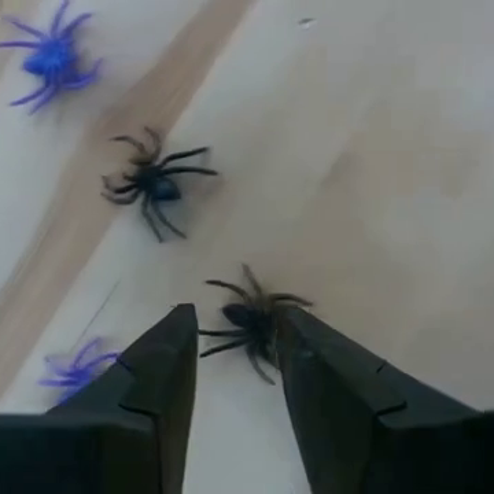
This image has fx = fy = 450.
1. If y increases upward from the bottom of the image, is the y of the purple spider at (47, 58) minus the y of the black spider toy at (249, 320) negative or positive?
Positive
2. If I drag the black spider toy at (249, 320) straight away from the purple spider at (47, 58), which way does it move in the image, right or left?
Right
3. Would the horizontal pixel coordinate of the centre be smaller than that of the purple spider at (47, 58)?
No
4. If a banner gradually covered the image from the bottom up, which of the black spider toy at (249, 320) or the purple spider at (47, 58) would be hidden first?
The black spider toy
